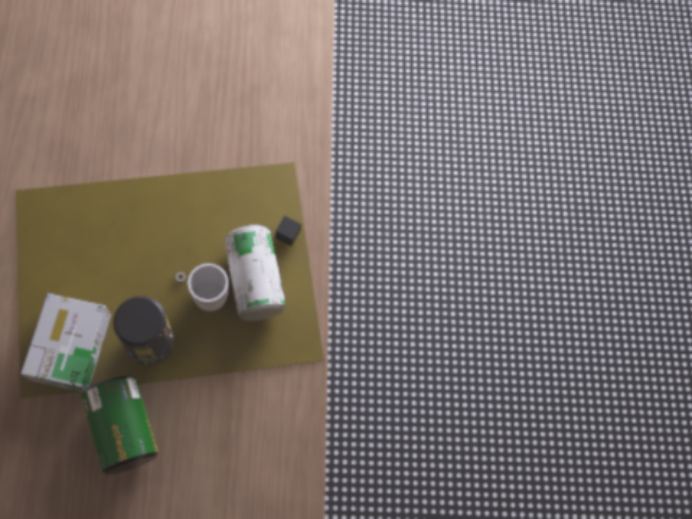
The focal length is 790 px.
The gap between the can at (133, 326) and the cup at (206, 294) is 48 mm.
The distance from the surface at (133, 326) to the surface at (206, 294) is 165 mm.
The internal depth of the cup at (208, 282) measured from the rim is 59 mm.
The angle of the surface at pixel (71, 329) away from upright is 90°.
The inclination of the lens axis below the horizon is 69°.
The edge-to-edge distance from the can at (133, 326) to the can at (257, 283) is 94 mm.
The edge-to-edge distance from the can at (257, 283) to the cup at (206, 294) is 7 mm.
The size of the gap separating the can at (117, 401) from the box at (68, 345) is 8 mm.
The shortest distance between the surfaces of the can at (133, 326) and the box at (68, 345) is 32 mm.
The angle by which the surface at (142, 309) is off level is 0°.
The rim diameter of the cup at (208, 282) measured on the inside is 49 mm.
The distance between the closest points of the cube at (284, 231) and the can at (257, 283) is 9 mm.
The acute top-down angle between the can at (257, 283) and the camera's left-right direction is 77°.
